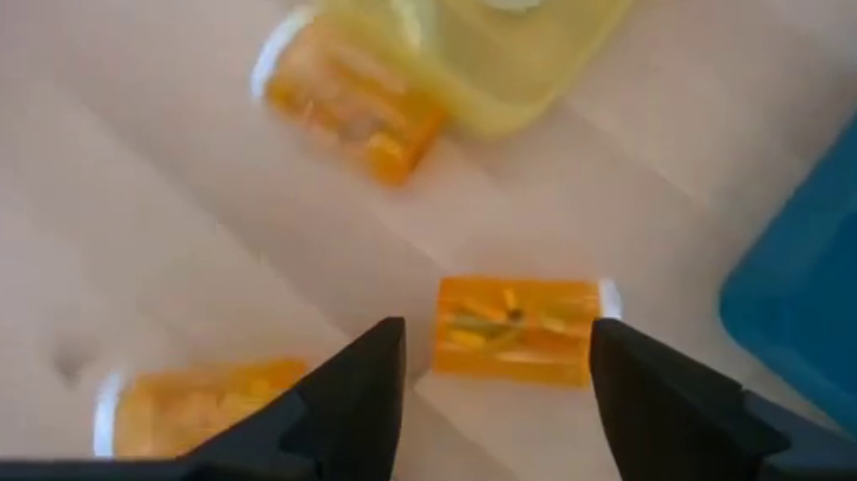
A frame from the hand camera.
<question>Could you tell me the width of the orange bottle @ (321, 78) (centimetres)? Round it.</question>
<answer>4 centimetres</answer>
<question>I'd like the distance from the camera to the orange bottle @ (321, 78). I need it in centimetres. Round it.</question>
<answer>20 centimetres</answer>
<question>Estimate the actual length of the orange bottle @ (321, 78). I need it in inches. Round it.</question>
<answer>3 inches</answer>
